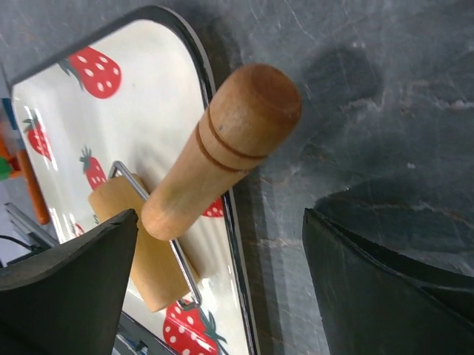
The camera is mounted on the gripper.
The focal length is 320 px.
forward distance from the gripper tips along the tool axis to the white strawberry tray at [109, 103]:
11.9 centimeters
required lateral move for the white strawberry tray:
Left
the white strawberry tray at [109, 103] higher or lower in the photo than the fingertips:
Higher
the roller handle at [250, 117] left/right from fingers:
1.0 centimeters right
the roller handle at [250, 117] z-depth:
9.9 centimeters
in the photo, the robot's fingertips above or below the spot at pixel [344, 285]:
Above
